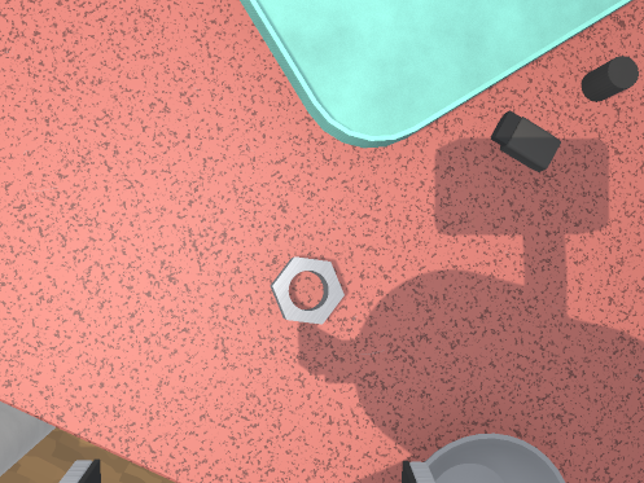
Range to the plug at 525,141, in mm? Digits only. 438
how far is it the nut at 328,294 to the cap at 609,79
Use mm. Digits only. 225
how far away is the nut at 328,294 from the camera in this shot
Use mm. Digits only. 406
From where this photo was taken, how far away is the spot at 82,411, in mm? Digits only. 399
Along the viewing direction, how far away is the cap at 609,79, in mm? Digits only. 431
